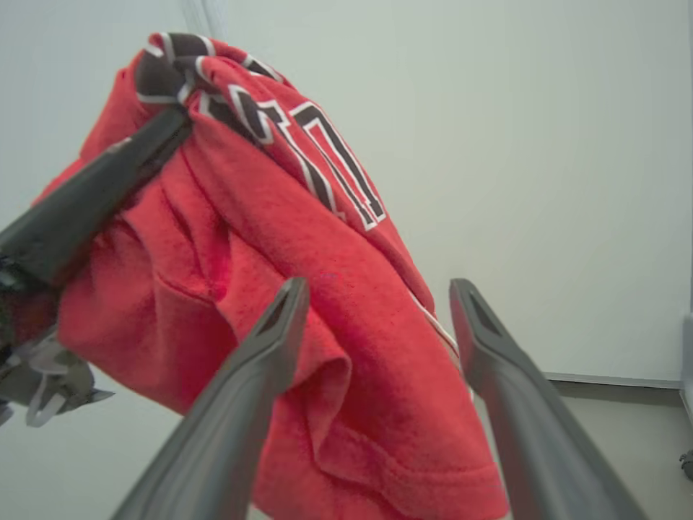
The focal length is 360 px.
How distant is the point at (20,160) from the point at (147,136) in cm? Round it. 60 centimeters.
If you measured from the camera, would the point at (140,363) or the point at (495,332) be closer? The point at (495,332).
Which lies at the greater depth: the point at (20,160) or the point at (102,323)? The point at (20,160).
